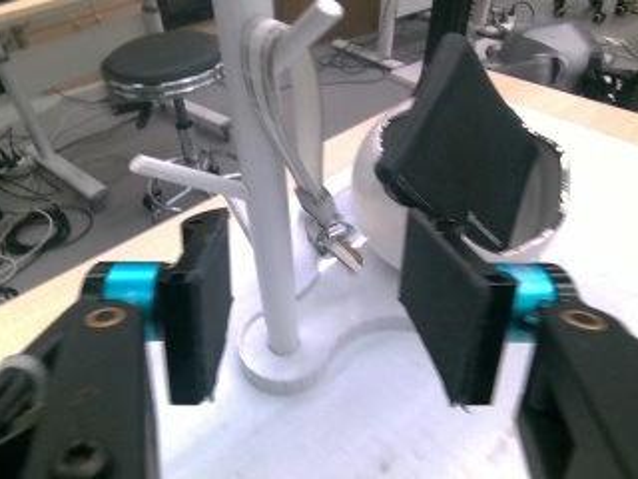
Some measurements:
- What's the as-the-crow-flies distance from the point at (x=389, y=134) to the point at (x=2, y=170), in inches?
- about 69 in
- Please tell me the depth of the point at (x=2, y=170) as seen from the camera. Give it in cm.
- about 152 cm
